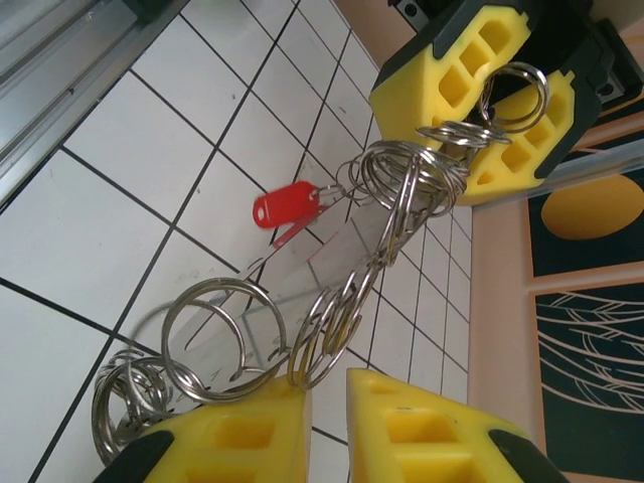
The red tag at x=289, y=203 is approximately 3.8cm in width.
